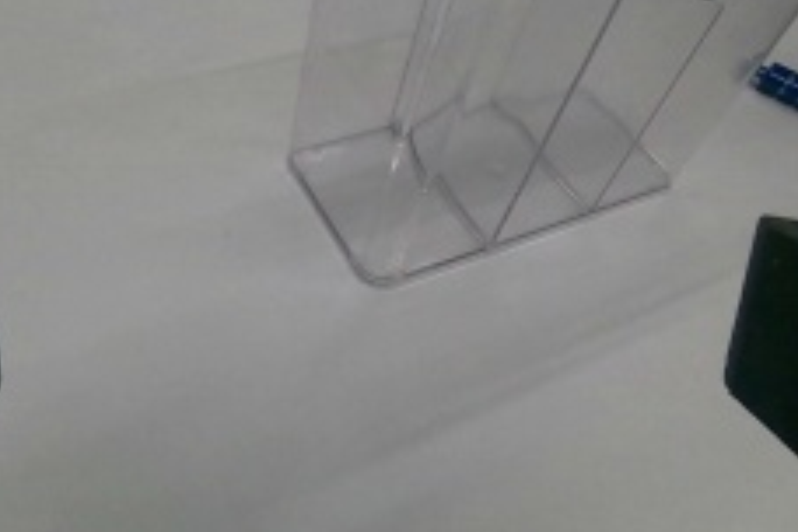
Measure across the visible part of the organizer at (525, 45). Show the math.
Real size ≈ 13.4 cm
Endpoints: (307, 65), (789, 23)
Size in pixels = √((789 − 307)² + (65 − 23)²) = 484 px
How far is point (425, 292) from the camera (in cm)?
22.2
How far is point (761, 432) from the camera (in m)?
0.208
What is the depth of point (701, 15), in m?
0.187
